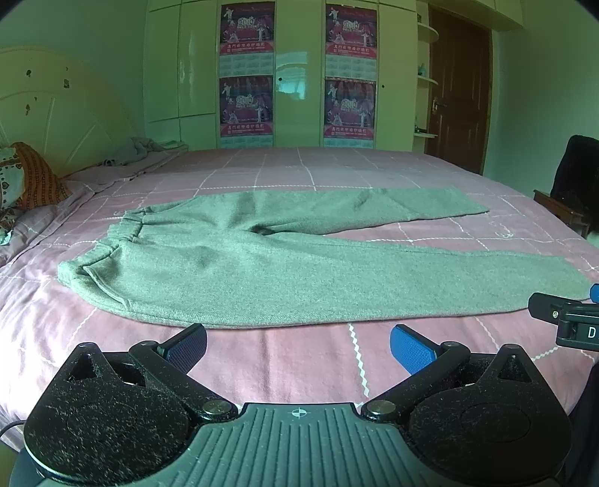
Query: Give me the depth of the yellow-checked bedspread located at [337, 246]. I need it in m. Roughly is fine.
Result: This image doesn't seem to have a yellow-checked bedspread in it.
Query: So how far is the spot at [467, 80] from the spot at [234, 375] (m)? Roughly is fine.
Result: Approximately 3.75 m
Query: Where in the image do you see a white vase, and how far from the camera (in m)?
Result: I don't see any white vase in this image.
Query: Locate the pink bedspread and estimate the distance from the camera (m).
Result: [300, 359], 0.22 m
Query: What's the camera's distance to the grey pants located at [262, 262] (m)? Roughly is fine.
Result: Approximately 0.36 m
Query: Which object lies further away from the lens, the spot at [359, 122] or the spot at [410, 220]?
Result: The spot at [359, 122]
